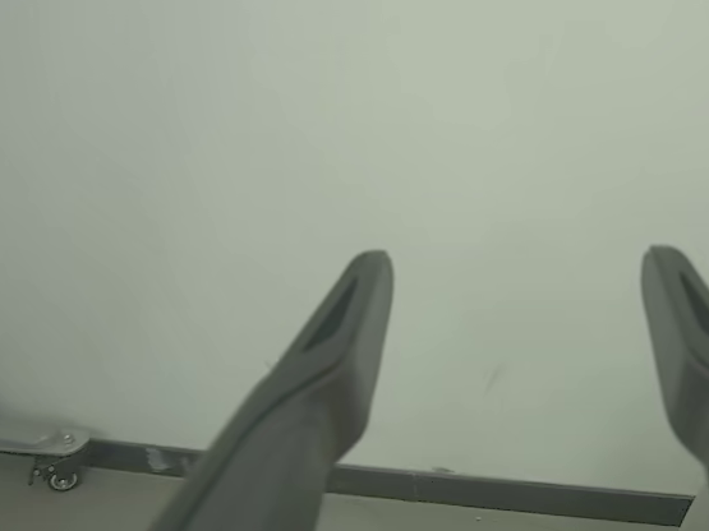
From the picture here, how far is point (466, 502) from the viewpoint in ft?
2.61

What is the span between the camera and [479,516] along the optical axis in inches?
30.95

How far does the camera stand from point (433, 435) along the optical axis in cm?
77.4

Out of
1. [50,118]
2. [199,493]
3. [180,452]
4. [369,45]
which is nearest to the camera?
[199,493]

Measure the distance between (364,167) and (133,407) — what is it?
49.8 cm

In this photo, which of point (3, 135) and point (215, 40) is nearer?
point (215, 40)

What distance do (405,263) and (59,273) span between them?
46.1 centimetres

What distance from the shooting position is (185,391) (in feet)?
2.89

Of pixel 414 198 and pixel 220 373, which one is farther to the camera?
pixel 220 373

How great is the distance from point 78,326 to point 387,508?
0.47 meters

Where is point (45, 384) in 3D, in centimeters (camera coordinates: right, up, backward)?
(-42.1, -16.8, -96.6)

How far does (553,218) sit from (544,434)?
0.27 meters

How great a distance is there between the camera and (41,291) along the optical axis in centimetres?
89.8

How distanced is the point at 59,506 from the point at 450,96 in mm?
755

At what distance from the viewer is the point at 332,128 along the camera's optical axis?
666 millimetres

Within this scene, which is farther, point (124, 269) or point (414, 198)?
point (124, 269)

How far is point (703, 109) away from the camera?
52.5 cm

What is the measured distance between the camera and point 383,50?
0.62 meters

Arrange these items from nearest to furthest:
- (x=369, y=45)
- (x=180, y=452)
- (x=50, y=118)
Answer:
(x=369, y=45) → (x=50, y=118) → (x=180, y=452)

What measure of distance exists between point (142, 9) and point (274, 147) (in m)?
0.18

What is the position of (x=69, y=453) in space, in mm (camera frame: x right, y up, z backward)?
(-377, -256, -928)

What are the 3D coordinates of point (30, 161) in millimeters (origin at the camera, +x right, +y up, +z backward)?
(-367, 119, -822)

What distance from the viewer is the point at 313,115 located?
2.193 feet
